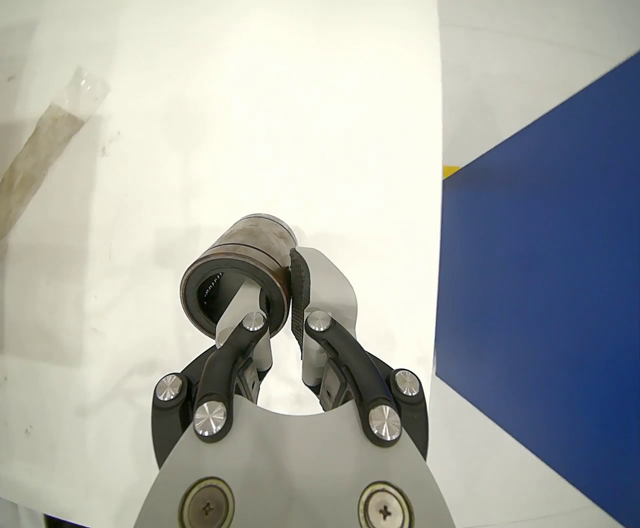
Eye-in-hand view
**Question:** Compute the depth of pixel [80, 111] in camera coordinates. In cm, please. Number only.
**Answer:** 21

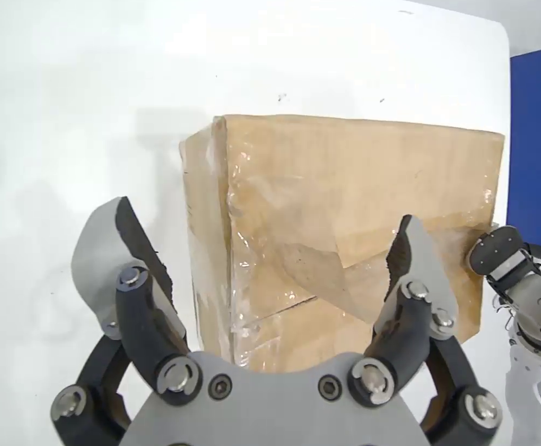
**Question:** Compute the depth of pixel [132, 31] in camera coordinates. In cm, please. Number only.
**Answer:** 23

